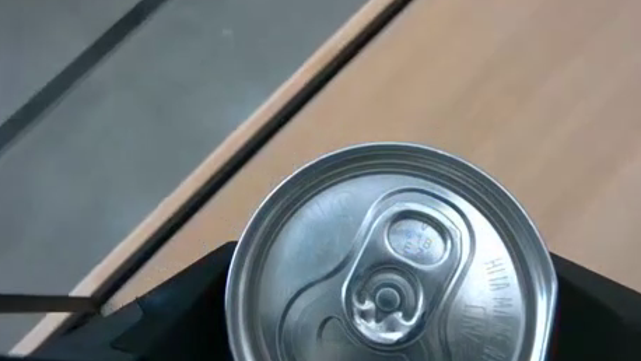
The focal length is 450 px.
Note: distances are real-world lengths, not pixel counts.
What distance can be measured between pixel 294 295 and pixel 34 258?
1.488 meters

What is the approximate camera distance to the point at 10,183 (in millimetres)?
1404

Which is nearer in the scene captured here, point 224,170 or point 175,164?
point 224,170

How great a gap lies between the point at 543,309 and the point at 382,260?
0.028m

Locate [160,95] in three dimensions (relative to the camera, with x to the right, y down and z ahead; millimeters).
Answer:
(-472, -250, 1362)

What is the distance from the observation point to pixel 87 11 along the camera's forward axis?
1.525 metres

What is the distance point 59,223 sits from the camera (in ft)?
4.347

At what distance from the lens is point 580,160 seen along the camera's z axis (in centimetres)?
22.0

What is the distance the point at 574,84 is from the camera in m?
0.231

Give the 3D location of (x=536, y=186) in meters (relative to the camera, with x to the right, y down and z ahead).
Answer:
(0.108, 0.003, 0.221)

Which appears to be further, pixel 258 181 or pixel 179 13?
pixel 179 13

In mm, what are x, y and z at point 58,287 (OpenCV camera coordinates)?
(-721, 295, 1268)

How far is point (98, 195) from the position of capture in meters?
1.319

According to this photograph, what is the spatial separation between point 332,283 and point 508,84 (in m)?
0.200

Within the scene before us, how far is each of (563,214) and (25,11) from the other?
1.876 meters

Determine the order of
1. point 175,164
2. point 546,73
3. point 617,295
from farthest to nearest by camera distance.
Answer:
point 175,164 > point 546,73 > point 617,295

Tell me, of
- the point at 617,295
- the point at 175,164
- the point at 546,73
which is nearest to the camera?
the point at 617,295

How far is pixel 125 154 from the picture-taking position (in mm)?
1336

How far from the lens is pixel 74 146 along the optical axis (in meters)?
1.386

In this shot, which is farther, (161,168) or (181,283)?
(161,168)

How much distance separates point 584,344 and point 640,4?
240 millimetres

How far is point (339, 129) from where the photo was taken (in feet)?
0.820

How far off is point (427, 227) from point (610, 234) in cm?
17.6
